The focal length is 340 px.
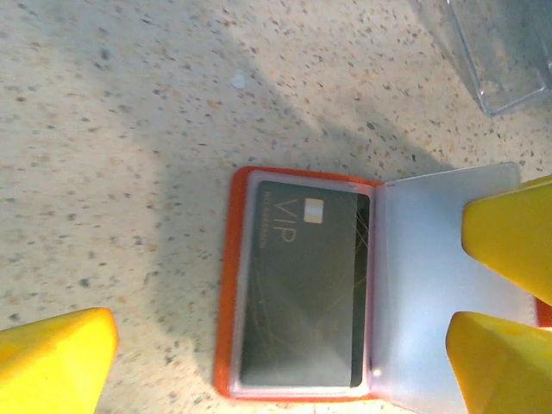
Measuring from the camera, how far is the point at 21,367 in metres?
0.06

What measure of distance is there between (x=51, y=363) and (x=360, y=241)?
0.12m

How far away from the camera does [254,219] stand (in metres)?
0.15

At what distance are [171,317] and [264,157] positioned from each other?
0.278 ft

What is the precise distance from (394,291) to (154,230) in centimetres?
11.0

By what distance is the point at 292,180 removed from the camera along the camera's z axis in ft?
0.51

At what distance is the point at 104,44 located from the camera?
15.8 centimetres

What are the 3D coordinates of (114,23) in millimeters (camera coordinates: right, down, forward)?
(-78, -88, 161)

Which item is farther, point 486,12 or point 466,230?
point 486,12

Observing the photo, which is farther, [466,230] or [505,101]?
[505,101]

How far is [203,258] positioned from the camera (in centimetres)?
15.1

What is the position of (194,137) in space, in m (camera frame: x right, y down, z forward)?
(-0.039, -0.033, 0.159)

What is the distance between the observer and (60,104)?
150 millimetres

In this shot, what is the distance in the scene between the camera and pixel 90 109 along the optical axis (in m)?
0.15

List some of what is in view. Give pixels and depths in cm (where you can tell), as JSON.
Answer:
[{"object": "clear leaf", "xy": [423, 276]}, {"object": "open card holder", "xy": [225, 285], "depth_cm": 14.8}, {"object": "table", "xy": [130, 130], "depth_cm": 15.4}, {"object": "black card", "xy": [302, 293], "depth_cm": 14.6}]

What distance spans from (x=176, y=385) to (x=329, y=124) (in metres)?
0.14

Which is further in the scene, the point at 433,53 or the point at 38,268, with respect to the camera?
the point at 433,53

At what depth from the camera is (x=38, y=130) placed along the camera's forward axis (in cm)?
14.6
